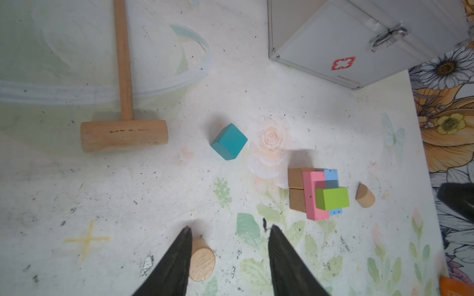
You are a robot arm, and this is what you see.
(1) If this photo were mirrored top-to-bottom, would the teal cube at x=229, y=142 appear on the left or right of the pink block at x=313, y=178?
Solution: left
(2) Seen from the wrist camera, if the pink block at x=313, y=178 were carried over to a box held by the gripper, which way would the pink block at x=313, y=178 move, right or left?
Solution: left
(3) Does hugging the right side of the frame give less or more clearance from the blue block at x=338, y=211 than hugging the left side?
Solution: less
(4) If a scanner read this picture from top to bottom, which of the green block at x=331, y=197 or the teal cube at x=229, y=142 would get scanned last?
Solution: the green block
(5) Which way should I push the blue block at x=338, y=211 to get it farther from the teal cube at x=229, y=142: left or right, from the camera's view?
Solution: right
